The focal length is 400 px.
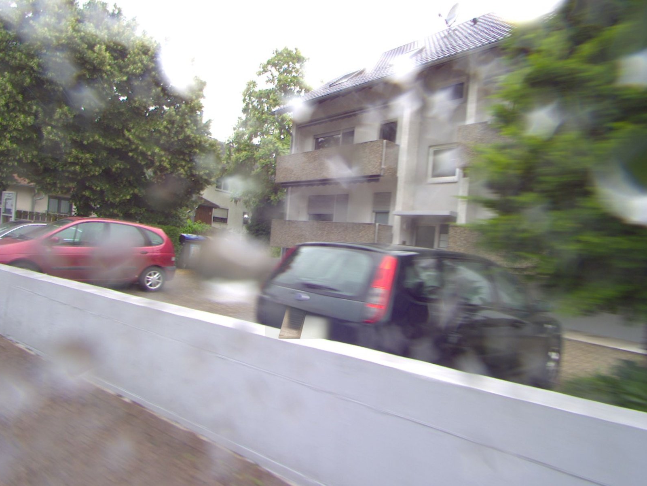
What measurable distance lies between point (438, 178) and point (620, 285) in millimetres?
11978

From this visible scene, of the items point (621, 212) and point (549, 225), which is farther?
point (549, 225)

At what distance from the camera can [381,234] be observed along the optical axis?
13.9 m

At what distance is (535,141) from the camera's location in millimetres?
2295

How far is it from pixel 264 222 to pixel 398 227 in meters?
17.8

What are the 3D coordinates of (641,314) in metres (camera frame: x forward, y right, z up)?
(2.31, 1.81, -0.39)

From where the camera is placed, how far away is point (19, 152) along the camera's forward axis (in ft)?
39.7

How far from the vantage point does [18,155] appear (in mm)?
12086

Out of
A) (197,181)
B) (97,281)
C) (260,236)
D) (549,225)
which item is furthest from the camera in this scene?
(260,236)

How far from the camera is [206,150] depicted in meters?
15.5

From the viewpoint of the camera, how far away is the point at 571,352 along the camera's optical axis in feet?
25.0

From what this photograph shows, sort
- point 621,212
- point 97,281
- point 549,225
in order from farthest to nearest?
point 97,281
point 549,225
point 621,212

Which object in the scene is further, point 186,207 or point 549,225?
point 186,207

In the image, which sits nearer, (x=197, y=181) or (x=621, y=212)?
(x=621, y=212)

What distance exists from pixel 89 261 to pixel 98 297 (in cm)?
76

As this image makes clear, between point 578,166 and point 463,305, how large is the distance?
4.04 ft

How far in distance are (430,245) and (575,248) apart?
13.2m

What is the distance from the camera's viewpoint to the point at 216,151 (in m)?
15.5

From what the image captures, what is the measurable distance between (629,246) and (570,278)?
306 millimetres

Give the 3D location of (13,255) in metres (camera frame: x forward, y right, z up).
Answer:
(7.38, -5.85, -0.22)

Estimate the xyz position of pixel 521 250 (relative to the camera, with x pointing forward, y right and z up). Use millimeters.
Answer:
(2524, 1235, -45)

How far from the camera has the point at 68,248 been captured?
8.08m

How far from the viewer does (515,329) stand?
7.64 feet
